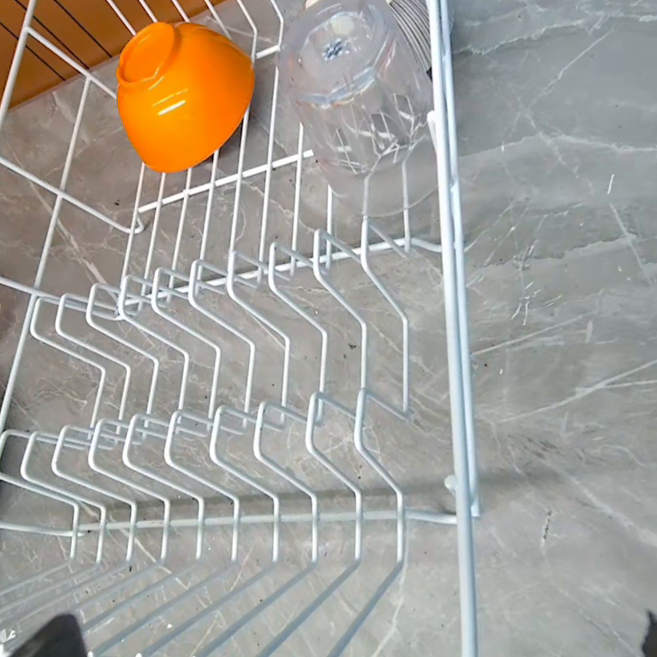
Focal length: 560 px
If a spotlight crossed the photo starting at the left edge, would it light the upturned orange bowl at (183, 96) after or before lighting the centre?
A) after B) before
B
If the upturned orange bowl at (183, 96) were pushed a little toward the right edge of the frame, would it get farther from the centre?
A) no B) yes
A
